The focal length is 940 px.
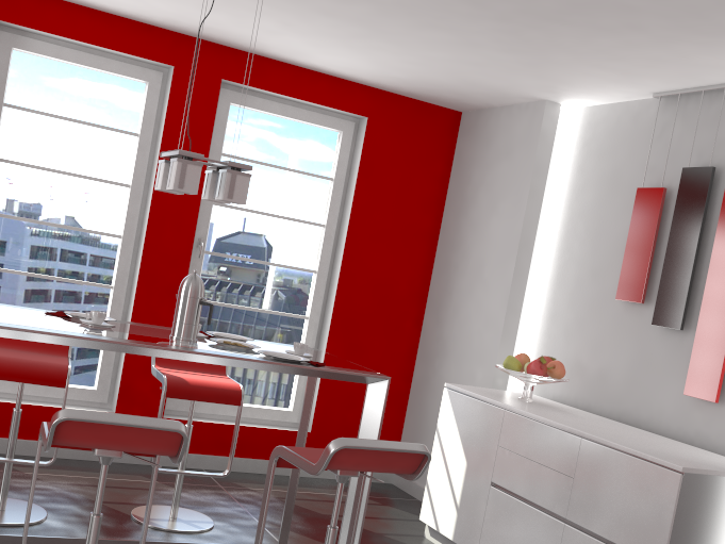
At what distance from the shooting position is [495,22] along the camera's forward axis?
4.30 meters

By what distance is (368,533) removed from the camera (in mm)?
5099

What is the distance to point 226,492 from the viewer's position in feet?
17.8

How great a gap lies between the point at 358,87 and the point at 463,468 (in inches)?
103

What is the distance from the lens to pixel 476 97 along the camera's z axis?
596 cm

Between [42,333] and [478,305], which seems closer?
[42,333]

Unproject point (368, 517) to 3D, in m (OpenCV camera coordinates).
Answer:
(0.04, 1.43, 5.44)

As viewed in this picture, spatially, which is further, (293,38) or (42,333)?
(293,38)

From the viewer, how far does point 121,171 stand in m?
5.68

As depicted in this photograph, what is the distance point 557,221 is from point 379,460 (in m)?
2.94

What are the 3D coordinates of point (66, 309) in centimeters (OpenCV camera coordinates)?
(-177, 22, 560)

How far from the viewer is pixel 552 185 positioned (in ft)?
19.1

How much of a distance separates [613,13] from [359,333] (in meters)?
3.01

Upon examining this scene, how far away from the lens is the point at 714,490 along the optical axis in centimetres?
370

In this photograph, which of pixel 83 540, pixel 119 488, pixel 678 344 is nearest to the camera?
pixel 83 540

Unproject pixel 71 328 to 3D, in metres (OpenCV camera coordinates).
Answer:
(-1.07, 0.21, 3.45)

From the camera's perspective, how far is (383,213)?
6319 millimetres

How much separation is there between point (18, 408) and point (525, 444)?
239 centimetres

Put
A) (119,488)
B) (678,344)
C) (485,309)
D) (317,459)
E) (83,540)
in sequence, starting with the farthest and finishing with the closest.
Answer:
1. (485,309)
2. (119,488)
3. (678,344)
4. (83,540)
5. (317,459)

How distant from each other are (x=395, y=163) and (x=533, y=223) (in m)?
1.11

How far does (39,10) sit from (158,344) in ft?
8.99

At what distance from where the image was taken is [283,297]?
6.19 meters

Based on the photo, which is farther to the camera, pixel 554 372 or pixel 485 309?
pixel 485 309
